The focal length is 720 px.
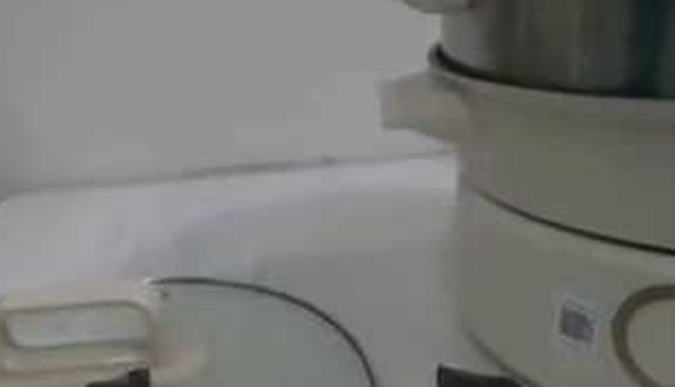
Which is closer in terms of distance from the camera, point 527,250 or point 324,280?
point 527,250

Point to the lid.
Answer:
(210, 350)

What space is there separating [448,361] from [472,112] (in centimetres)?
13.3

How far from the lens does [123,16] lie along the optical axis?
2.176ft

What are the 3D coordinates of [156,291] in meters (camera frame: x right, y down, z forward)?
(-0.086, 0.046, 0.330)

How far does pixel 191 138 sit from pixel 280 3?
158 mm

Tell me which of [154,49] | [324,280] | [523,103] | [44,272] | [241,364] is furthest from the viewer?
[154,49]

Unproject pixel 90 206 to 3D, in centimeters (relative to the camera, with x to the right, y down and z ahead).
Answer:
(-23.3, 1.2, 65.4)

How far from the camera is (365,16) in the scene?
26.61 inches

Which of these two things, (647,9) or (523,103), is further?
(523,103)

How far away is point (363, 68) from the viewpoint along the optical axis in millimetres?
693

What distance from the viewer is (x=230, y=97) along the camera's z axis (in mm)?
694

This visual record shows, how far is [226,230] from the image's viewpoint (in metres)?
0.572

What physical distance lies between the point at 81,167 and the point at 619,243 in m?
0.560

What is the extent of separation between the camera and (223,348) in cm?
39.8

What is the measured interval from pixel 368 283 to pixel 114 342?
189 millimetres

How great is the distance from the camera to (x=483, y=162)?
34.2 centimetres

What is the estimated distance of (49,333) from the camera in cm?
33.2
